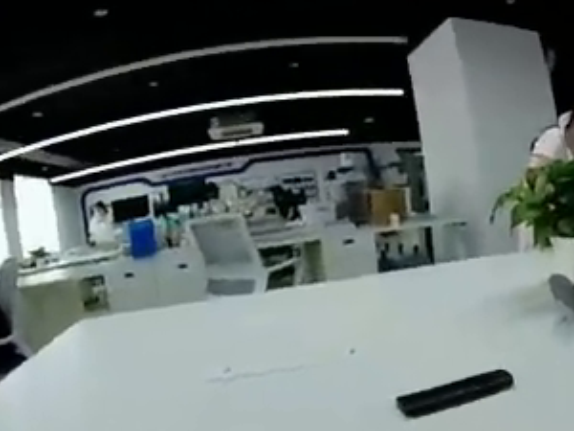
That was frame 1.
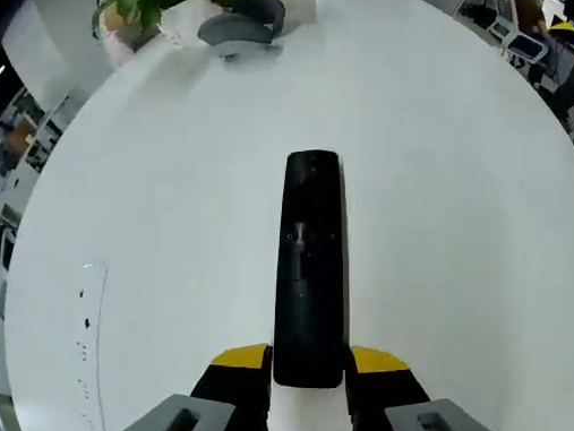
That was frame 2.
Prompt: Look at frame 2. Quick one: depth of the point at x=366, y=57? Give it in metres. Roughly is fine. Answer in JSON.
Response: {"answer_m": 0.3}

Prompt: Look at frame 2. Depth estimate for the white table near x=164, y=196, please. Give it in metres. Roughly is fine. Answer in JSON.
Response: {"answer_m": 0.2}

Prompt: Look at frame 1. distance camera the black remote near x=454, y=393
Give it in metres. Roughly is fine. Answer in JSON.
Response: {"answer_m": 0.4}

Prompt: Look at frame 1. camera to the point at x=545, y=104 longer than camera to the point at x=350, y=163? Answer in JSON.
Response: {"answer": false}

